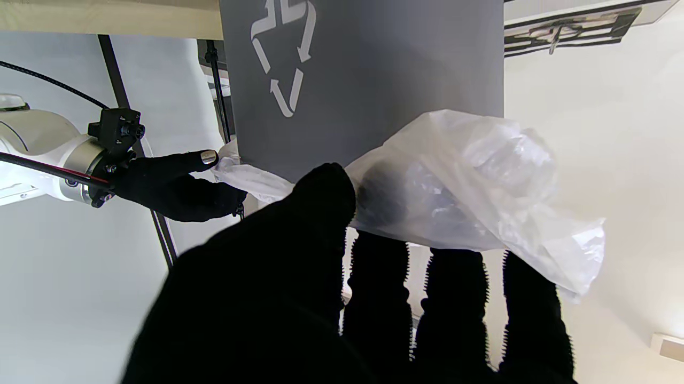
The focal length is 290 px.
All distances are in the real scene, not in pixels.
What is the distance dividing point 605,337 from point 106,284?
1359 millimetres

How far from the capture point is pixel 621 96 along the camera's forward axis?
12.38 inches

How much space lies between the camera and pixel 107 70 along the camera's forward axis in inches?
39.32

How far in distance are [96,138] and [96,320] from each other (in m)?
1.06

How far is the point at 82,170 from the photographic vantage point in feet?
0.98

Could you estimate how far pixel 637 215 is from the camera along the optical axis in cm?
33.5

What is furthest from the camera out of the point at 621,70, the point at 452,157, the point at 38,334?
the point at 38,334

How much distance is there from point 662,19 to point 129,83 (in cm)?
136.6

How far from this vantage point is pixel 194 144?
128.9 cm

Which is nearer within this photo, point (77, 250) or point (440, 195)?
point (440, 195)

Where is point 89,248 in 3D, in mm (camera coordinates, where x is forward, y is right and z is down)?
(959, -851, 177)

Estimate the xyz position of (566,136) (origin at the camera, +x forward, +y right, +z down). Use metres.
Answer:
(0.358, 0.273, -0.073)

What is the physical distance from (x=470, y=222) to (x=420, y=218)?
0.71 inches

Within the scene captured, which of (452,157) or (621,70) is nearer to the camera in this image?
(452,157)

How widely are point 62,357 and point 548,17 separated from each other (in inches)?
59.34

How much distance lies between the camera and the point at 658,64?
11.48 inches

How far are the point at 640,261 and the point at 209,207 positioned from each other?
513mm

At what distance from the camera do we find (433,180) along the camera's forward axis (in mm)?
107

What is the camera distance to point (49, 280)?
34.84 inches

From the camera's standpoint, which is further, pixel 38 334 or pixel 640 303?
pixel 38 334

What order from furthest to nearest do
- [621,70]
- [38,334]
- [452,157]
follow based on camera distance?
[38,334]
[621,70]
[452,157]

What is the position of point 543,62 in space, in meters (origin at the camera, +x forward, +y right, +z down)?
(0.346, 0.237, -0.159)

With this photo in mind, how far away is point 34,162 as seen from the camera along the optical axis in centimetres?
29.5
